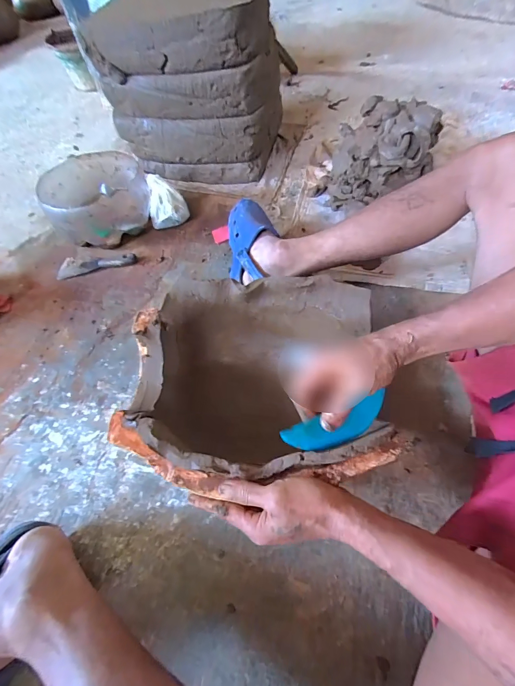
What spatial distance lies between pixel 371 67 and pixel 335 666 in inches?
68.12

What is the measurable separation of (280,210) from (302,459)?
672 millimetres

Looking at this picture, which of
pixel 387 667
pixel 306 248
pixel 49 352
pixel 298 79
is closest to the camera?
pixel 387 667

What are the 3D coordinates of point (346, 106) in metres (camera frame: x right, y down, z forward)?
(0.292, -0.779, 1.096)

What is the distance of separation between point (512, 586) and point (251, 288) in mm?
401

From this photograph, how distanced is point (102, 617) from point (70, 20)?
1.590 meters

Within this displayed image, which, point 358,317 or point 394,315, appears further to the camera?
point 394,315

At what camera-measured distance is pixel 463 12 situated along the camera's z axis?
1.425 metres

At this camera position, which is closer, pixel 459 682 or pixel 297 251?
pixel 459 682

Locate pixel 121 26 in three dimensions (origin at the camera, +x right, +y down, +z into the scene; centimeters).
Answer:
(-27.3, -63.6, 66.8)

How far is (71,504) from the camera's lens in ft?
1.627

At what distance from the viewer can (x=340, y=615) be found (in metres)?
0.408

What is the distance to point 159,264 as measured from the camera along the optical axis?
0.768 m

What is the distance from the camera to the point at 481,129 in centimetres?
95.9

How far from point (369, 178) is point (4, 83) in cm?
180.6

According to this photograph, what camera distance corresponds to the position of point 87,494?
0.504 m

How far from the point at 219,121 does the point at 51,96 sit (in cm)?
110.7

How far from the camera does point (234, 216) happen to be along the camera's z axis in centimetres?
70.5

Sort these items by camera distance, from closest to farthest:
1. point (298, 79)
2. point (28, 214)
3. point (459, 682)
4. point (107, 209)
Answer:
point (459, 682)
point (107, 209)
point (28, 214)
point (298, 79)

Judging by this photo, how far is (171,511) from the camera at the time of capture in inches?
19.07

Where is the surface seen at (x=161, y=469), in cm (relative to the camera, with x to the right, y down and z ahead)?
(-10.8, 14.2, 37.5)

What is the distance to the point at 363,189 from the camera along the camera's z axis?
733 mm

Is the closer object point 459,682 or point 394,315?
point 459,682
